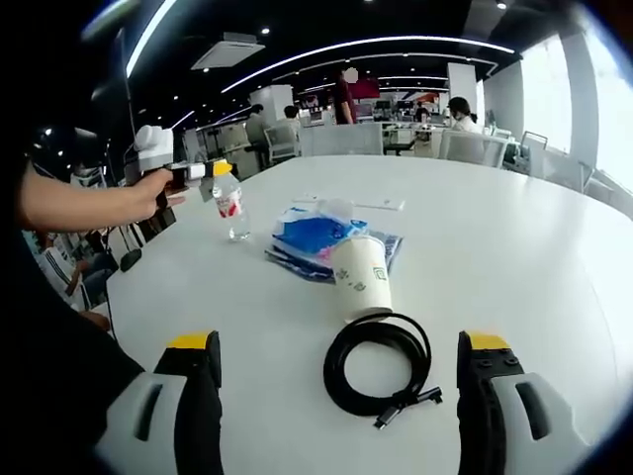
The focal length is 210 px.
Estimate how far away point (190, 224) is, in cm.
57.8
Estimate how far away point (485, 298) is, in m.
0.223
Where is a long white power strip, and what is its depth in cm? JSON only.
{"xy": [394, 205], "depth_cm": 48.1}
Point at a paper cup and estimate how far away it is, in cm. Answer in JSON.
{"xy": [357, 259], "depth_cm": 22.0}
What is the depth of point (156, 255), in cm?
43.8
